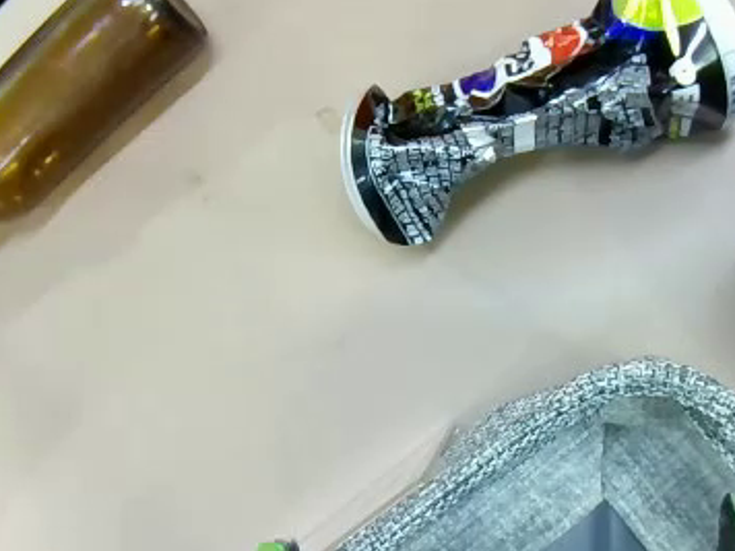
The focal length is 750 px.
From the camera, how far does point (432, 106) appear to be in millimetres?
225

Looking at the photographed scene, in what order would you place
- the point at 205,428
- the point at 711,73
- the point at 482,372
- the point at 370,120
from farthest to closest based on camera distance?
the point at 205,428 > the point at 482,372 > the point at 370,120 > the point at 711,73

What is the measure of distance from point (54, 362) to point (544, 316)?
20.0cm

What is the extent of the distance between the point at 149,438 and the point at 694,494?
198 millimetres

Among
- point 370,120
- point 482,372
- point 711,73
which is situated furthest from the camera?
point 482,372

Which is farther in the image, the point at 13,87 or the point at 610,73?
the point at 13,87

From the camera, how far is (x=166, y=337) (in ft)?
0.929

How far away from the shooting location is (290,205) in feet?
0.907

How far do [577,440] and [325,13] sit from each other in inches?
7.46

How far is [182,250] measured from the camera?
0.942 feet

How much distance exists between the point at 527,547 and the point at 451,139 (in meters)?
0.127

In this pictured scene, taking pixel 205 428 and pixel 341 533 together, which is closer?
pixel 341 533

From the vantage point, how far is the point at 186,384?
0.277 meters

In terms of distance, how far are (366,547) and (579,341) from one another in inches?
4.34

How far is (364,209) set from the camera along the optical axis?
0.220 m

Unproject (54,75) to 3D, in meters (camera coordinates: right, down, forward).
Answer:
(-0.119, -0.078, 0.264)

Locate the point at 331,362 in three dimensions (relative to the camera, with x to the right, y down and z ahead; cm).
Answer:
(-1.3, 3.0, 26.1)

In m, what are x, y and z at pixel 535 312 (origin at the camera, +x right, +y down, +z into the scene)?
(0.055, 0.012, 0.242)

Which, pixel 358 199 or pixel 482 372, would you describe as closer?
pixel 358 199

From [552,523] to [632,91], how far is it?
13.1cm

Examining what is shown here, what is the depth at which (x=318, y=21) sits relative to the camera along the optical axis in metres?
0.288

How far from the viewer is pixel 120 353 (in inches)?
11.34

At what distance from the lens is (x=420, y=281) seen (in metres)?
0.256
